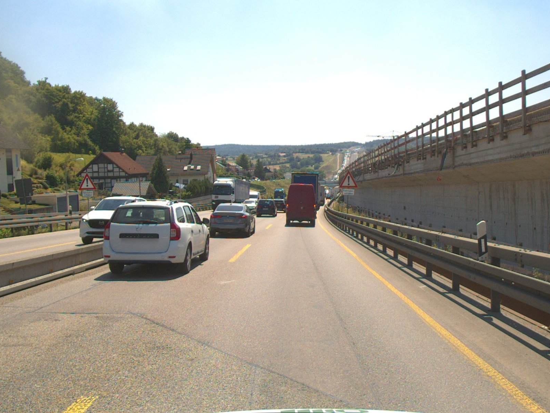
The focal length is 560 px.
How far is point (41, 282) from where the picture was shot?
33.6ft

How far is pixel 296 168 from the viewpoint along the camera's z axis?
52.7 metres

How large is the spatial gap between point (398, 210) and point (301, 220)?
304 inches

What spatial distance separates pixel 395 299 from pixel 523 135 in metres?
9.46

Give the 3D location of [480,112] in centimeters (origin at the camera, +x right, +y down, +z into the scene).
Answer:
(705, -308, 1880)

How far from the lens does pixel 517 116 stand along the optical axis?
16.1m

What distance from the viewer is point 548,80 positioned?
13.9 metres

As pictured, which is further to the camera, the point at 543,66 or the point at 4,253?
the point at 4,253

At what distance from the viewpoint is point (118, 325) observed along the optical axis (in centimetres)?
692

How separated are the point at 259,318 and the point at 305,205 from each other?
2821 centimetres

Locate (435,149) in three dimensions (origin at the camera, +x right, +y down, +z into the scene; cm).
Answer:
(734, -250, 2519)

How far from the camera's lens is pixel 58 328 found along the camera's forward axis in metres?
6.83

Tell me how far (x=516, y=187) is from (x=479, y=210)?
3.75 m

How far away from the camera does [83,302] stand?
27.6 feet

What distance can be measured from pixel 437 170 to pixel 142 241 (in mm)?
17104

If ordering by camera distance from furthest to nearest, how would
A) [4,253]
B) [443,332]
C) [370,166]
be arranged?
[370,166] → [4,253] → [443,332]

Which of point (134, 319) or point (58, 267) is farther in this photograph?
point (58, 267)

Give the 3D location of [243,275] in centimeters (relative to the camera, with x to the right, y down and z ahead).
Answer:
(-66, 138, 1176)

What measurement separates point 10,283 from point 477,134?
1577 centimetres

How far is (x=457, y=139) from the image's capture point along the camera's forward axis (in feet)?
71.3

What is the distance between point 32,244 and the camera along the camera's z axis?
20.2m

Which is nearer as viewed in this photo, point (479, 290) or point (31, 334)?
point (31, 334)

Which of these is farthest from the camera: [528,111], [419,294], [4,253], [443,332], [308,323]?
[4,253]
